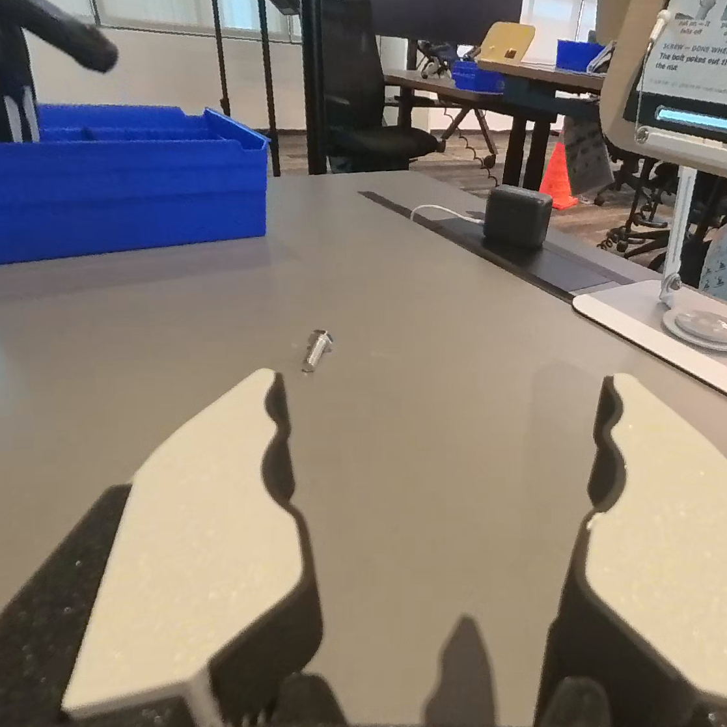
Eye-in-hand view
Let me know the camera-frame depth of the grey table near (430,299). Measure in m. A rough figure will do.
0.51
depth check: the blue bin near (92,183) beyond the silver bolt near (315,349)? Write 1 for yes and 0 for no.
1
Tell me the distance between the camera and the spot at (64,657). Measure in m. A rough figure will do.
0.07
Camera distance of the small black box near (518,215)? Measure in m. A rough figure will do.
0.64
